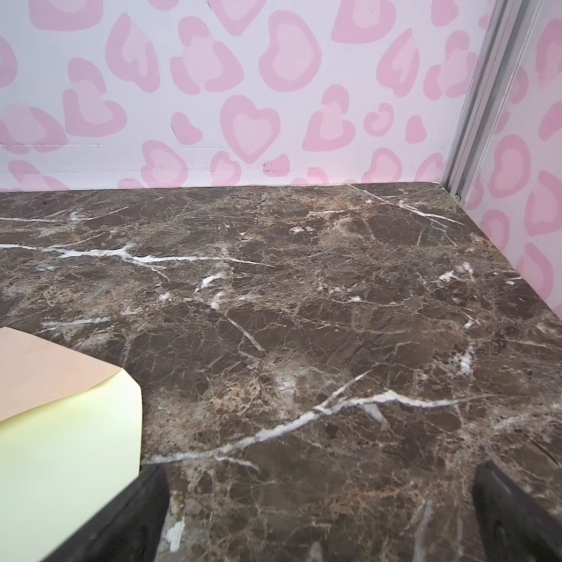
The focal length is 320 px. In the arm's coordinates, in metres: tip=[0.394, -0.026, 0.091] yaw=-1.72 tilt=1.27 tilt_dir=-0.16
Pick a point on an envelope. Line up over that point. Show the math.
Envelope: pixel (18, 438)
Going straight down, the gripper lands at: (312, 527)
Error right in the image ≈ -0.163 m
Error up in the image ≈ 0.038 m
Image right, in the arm's axes = (cos(yaw), sin(yaw)) = (cos(-1.72), sin(-1.72)) = (-0.149, -0.989)
Image up, in the arm's axes = (-sin(yaw), cos(yaw)) = (0.989, -0.149)
Move = error right × image right + error up × image up = -0.163 × (-0.149, -0.989) + 0.038 × (0.989, -0.149) = (0.062, 0.156) m
Target = tip + move = (0.394, -0.026) + (0.062, 0.156) = (0.456, 0.130) m
Length of the move = √(0.062² + 0.156²) = 0.168 m
Lined up already (within 0.02 m)? 0.168 ≥ 0.02, so no
